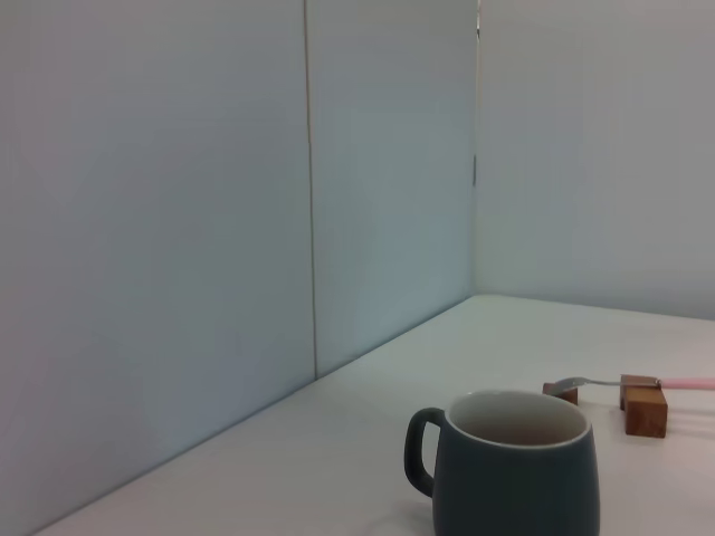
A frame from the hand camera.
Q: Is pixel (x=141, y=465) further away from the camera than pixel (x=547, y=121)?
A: no
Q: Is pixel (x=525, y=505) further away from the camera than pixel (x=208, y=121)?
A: no
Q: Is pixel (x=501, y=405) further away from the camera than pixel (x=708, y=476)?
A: no
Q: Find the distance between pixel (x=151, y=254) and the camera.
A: 19.1 inches
